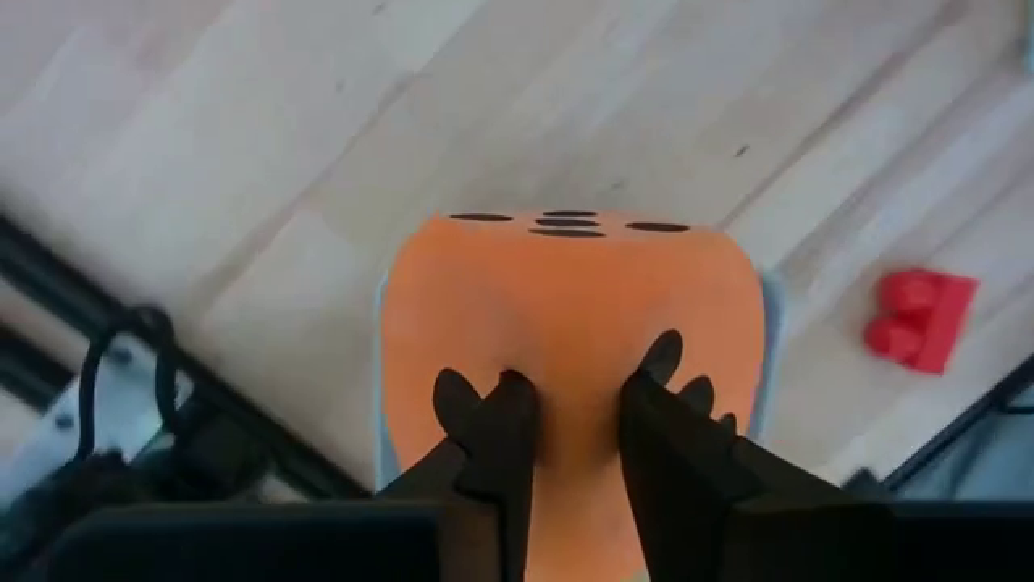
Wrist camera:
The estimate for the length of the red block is 2.6 in.
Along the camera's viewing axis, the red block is 12.9 in out.
